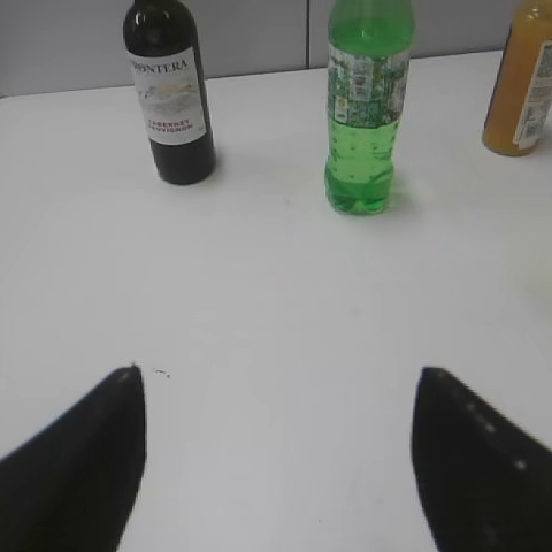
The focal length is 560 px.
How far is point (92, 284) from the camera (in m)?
0.44
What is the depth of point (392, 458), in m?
0.34
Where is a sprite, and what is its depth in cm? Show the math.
Position in the image: (366, 98)
Edges: (328, 106), (402, 107)
Apparent size = √((402 - 328)² + (107 - 106)²) = 74 px
Actual size ≈ 5.3 cm
Distance = focal length × actual size / apparent size = 560 × 5.3 / 74 = 40.1 cm
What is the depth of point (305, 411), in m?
0.36
